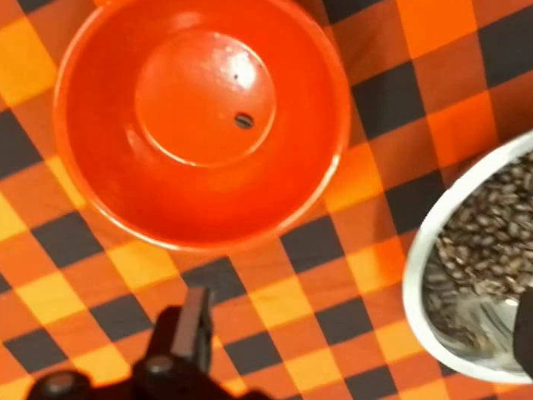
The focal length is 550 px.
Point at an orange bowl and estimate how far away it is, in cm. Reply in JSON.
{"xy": [204, 91], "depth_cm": 33.1}
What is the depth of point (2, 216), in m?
0.390
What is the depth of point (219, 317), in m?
0.445
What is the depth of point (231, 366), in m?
0.474
